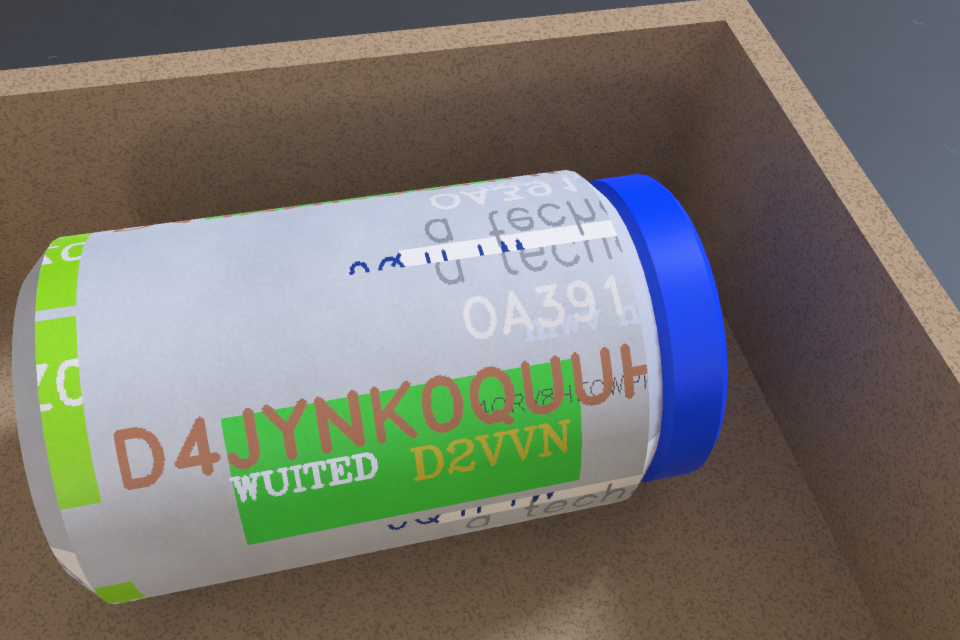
quick check: the surface at (445, 509) or the surface at (719, 188) closer to cam?
Closer: the surface at (445, 509)
quick check: the jar at pixel (360, 375) or the surface at (870, 389) closer to cam?
Closer: the jar at pixel (360, 375)
quick check: the surface at (346, 193) or the surface at (143, 508) closer to cam?
Closer: the surface at (143, 508)
quick check: the surface at (484, 207) or the surface at (785, 129) closer to cam?
Closer: the surface at (484, 207)
Measure the straight-line distance from the jar at pixel (360, 375) to the surface at (484, 207).
Looks like 4.7 centimeters.
how far is it the surface at (445, 509) to the surface at (719, 188)
It comes to 13.8 centimeters.
